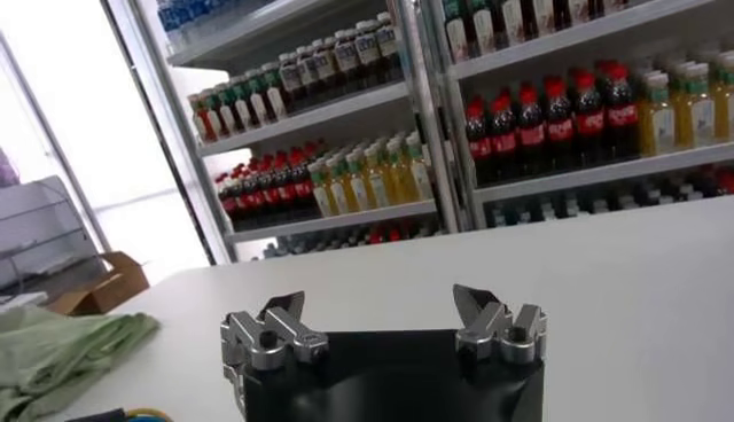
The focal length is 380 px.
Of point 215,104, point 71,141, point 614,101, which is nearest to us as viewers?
point 614,101

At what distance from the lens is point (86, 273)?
2.52 m

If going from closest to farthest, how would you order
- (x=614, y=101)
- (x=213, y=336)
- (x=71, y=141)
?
(x=213, y=336)
(x=614, y=101)
(x=71, y=141)

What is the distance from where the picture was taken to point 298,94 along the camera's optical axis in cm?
116.8

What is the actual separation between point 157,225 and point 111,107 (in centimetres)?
77.2

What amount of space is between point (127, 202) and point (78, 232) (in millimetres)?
551

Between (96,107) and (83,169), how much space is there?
19.70 inches

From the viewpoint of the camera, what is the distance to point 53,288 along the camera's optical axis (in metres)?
2.34

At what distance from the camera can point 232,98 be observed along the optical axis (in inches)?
49.26

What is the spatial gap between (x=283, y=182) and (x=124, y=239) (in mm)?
1994

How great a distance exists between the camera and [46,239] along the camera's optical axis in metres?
2.51

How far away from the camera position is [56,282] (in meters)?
2.36

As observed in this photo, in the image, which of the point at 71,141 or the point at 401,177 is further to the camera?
the point at 71,141

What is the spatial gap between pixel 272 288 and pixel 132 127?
2.10 metres

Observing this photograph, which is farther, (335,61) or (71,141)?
(71,141)

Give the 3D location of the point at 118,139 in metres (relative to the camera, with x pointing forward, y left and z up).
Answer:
(2.331, 1.579, 0.460)

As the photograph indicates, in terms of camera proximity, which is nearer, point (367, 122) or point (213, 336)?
point (213, 336)

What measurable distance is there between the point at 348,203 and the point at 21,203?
2.53 metres

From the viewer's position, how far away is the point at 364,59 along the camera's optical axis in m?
1.05

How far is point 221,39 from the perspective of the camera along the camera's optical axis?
1.21 meters

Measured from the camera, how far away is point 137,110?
2204mm

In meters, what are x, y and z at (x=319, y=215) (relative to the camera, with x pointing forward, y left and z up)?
(1.273, 0.175, -0.007)

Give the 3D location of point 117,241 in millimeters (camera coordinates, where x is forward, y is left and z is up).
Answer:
(2665, 1813, -204)
